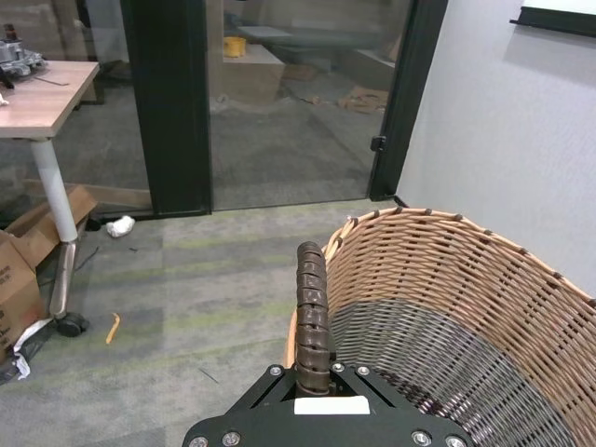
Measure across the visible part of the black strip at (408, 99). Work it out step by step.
Physical size ≈ 15.6 cm
Endpoints: (389, 95), (419, 102)
Size in pixels = √((419 - 389)² + (102 - 95)²) = 31 px
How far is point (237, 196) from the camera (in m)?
1.90
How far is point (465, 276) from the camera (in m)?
0.41
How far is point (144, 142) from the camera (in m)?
1.58
